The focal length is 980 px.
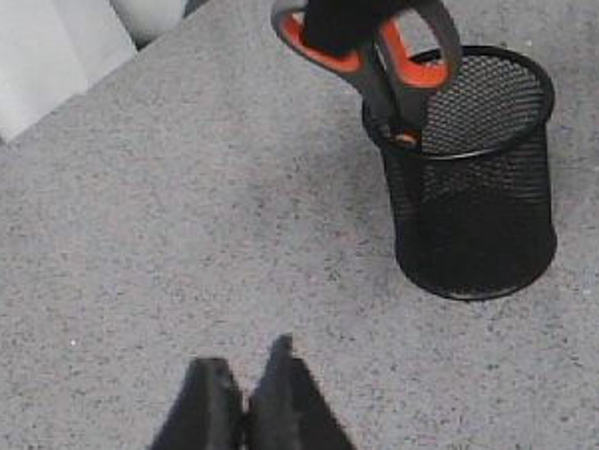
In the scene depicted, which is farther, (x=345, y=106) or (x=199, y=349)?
(x=345, y=106)

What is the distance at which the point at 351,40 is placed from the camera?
378mm

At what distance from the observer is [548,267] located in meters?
0.503

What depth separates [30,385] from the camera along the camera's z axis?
0.512 metres

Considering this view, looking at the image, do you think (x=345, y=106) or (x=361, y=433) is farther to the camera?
(x=345, y=106)

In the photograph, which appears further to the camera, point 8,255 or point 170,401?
point 8,255

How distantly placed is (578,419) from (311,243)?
0.567ft

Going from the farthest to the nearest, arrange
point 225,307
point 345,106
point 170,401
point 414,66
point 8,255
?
point 345,106
point 8,255
point 225,307
point 170,401
point 414,66

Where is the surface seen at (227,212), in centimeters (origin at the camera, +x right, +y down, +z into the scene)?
(-4.3, -0.8, 58.2)

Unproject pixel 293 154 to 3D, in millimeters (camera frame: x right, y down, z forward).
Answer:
(-4, -44, 610)

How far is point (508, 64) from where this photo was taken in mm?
460

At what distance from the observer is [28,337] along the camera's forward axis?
0.537 metres

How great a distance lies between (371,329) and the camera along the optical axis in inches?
19.59

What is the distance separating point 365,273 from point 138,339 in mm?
125

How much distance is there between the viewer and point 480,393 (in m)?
0.459

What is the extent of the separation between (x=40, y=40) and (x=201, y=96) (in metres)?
0.118

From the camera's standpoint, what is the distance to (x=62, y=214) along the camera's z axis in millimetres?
608

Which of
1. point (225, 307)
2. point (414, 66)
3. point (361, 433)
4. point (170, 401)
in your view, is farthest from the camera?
point (225, 307)

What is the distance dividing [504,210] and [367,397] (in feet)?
0.354

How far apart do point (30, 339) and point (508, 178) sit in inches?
10.65

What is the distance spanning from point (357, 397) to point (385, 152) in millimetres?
116

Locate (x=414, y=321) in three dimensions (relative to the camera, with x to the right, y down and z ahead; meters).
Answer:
(0.057, 0.047, 0.496)

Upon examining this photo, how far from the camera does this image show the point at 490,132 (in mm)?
478
